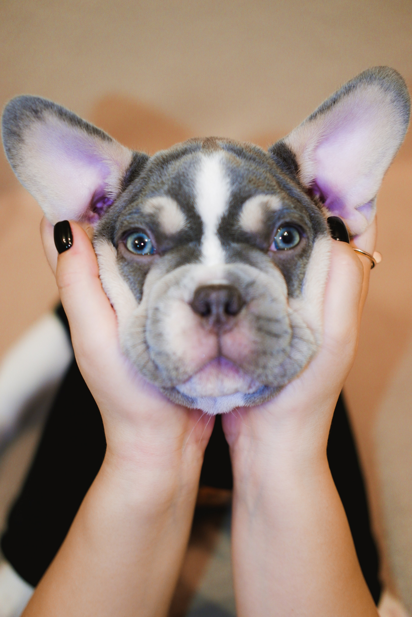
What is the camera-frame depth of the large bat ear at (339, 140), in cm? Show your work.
Opposite edges: (300, 182), (405, 83)
Physical size across the line of sight: about 7.9 cm
Size in the image = sqrt((405 - 300)^2 + (182 - 83)^2) = 144 px
Focal length: about 910 px
Depth = focal length * physical size / size in the image = 910 * 7.9 / 144 = 49.9 cm
